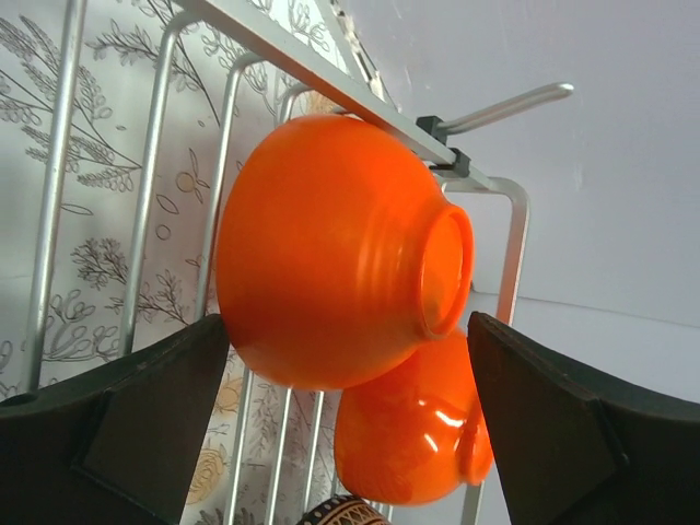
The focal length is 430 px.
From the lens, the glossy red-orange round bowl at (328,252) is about 11.9 cm away.
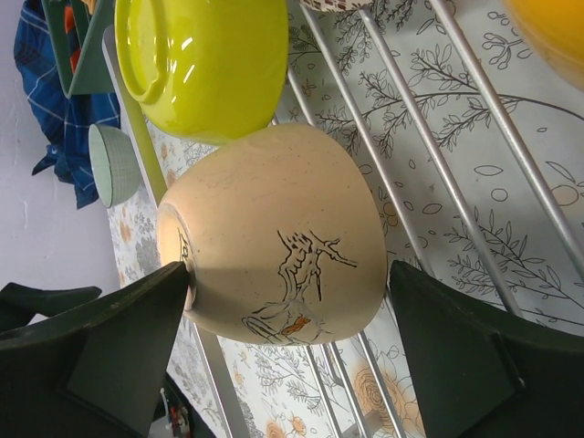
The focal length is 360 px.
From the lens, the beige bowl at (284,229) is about 12.9 cm away.
